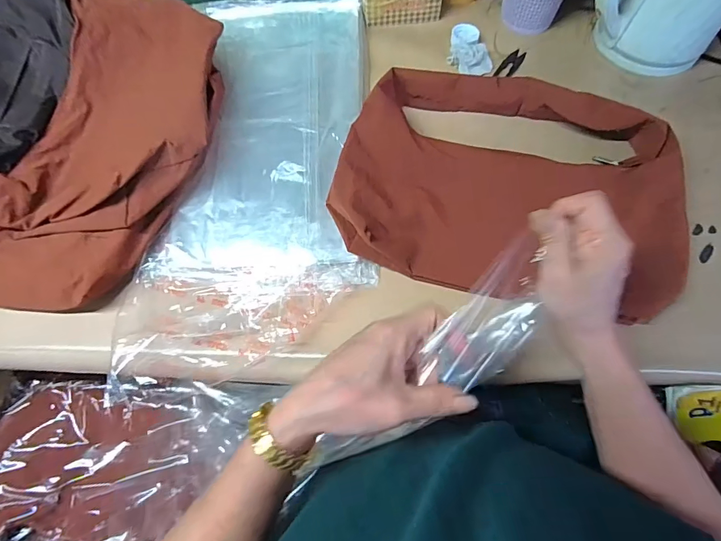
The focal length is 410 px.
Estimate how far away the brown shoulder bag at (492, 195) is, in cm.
47.7
